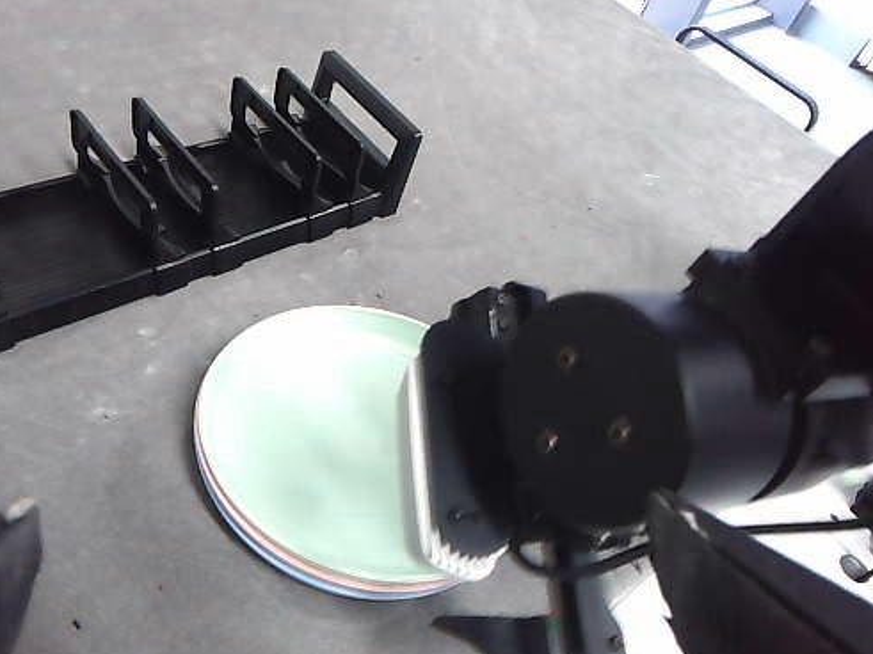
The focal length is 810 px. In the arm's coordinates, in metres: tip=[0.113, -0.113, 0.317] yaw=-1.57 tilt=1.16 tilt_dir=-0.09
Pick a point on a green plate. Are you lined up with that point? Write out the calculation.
Green plate: pixel (306, 432)
Where the gripper would land, going straight down: below the picture
Offset right in the picture ≈ 0.031 m
Offset up in the picture ≈ 0.239 m
Picture right, in the arm's axes = (cos(yaw), sin(yaw)) = (cos(-1.57), sin(-1.57)) = (0.001, -1.000)
Picture up, in the arm's axes = (-sin(yaw), cos(yaw)) = (1.000, 0.001)
Move = offset right × picture right + offset up × picture up = 0.031 × (0.001, -1.000) + 0.239 × (1.000, 0.001) = (0.239, -0.031) m
Target = tip + move = (0.113, -0.113) + (0.239, -0.031) = (0.352, -0.144) m
Length of the move = √(0.239² + (-0.031)²) = 0.241 m
Lined up (within 0.02 m)? 0.241 ≥ 0.02, so no
